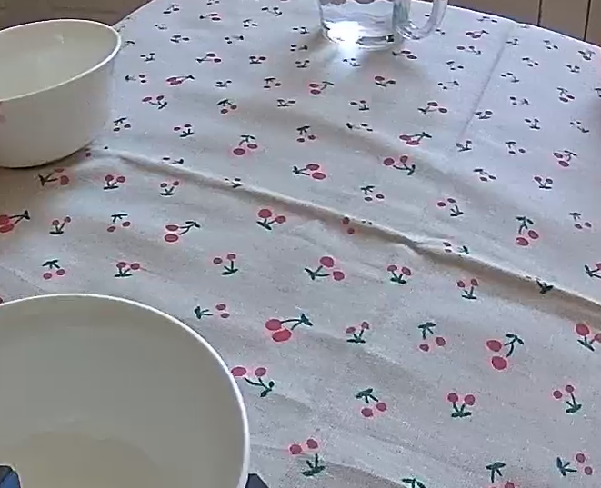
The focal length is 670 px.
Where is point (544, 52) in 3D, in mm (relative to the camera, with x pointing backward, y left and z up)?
(-456, -181, 139)

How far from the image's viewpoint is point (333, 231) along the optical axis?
0.30 m

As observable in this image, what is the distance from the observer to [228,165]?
1.130 ft

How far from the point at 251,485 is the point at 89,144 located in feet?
0.90

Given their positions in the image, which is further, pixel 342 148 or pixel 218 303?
pixel 342 148

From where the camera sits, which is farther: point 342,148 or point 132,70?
point 132,70

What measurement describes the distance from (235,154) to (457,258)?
0.425 feet

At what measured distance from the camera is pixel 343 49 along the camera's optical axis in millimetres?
451

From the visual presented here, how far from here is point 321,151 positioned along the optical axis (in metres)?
0.35

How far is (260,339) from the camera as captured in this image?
257 millimetres

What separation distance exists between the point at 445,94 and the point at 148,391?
0.30 m

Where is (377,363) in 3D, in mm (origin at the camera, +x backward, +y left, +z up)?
(-248, -29, -43)

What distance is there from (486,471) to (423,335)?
0.201ft

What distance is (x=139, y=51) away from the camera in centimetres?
45.3

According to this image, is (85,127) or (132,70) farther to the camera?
(132,70)

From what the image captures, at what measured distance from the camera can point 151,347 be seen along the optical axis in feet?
0.55

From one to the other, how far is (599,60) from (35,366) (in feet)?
1.46

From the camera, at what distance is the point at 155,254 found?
0.29 metres

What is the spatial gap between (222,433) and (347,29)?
357 mm

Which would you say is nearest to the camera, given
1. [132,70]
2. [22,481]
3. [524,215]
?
[22,481]

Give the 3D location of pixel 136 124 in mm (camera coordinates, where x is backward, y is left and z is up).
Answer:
(-377, 91, 70)

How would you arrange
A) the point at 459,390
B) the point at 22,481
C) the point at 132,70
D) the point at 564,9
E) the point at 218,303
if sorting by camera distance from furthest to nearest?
1. the point at 564,9
2. the point at 132,70
3. the point at 218,303
4. the point at 459,390
5. the point at 22,481

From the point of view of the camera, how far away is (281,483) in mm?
209
